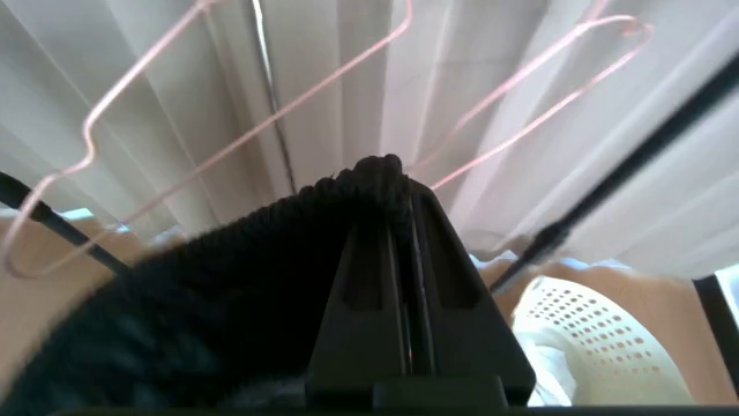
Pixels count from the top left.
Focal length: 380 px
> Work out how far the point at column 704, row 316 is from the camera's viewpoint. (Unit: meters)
Approximately 1.315 meters.
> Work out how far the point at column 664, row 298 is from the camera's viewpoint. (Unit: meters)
Approximately 1.343 meters.
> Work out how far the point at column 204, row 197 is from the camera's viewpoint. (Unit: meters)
Approximately 1.028 meters.
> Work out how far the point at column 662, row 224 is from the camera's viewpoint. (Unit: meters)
Approximately 1.074 meters.
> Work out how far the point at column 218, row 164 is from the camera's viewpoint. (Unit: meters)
Approximately 0.892 meters.
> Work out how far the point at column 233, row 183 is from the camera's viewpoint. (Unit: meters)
Approximately 0.962 meters.
